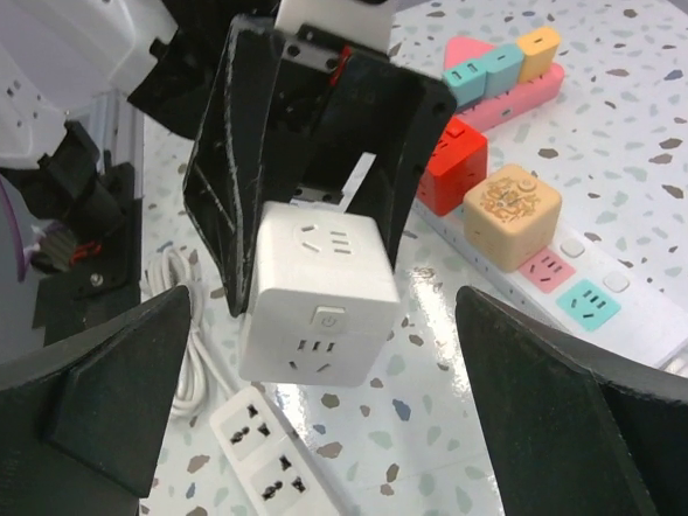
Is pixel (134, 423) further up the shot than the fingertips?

No.

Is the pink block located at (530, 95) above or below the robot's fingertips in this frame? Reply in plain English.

In the frame, the pink block located at (530, 95) is above the robot's fingertips.

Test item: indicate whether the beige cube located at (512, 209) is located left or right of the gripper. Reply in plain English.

My answer: right.

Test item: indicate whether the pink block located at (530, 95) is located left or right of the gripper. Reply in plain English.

My answer: right.

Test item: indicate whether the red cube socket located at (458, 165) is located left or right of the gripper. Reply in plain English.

My answer: right.

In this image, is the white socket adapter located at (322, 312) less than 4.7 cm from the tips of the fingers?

yes

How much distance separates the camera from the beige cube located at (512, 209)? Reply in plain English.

Its depth is about 34.8 cm.

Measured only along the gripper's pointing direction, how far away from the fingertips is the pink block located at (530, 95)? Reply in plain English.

About 35.9 cm along the axis.

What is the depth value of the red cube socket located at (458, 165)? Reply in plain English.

Depth: 38.7 cm.

